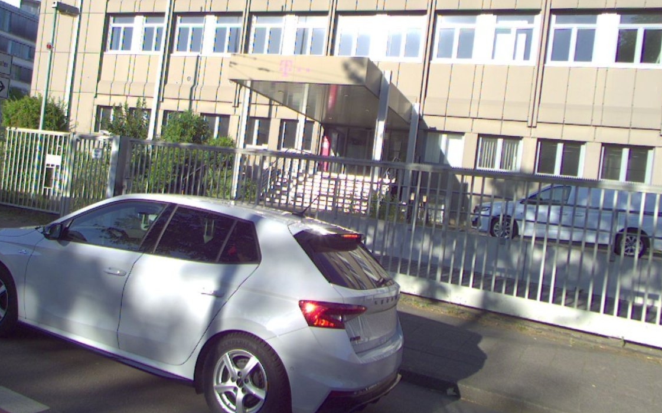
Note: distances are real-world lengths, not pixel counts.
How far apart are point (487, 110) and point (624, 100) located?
200 inches

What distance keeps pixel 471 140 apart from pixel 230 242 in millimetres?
23677

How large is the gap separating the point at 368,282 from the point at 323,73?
48.3 feet

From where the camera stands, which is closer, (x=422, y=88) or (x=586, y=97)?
(x=586, y=97)

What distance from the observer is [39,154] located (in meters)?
13.2

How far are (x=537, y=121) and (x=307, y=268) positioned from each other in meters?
23.9

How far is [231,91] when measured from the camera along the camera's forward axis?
98.4 ft

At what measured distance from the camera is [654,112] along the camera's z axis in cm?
2460

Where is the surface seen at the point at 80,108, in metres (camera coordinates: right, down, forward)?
(-14.89, -5.62, 32.94)

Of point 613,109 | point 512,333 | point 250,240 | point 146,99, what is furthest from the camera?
point 146,99

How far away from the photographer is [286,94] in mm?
20974

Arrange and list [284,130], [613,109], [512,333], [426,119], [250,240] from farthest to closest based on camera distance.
[284,130] → [426,119] → [613,109] → [512,333] → [250,240]

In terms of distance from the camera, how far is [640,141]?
24.7 meters

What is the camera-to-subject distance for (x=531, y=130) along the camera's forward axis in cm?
2593

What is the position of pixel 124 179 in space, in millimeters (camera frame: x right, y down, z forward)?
(-4300, -536, 11658)

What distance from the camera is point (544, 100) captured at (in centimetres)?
2583

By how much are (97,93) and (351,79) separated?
20.6m

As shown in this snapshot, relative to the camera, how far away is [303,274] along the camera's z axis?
385cm

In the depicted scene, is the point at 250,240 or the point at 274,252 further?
the point at 250,240

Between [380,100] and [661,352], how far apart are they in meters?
13.1

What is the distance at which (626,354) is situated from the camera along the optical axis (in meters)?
7.55

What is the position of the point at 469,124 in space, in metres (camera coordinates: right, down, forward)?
(5.96, -3.47, 26.57)

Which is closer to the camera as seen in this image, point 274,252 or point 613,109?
point 274,252
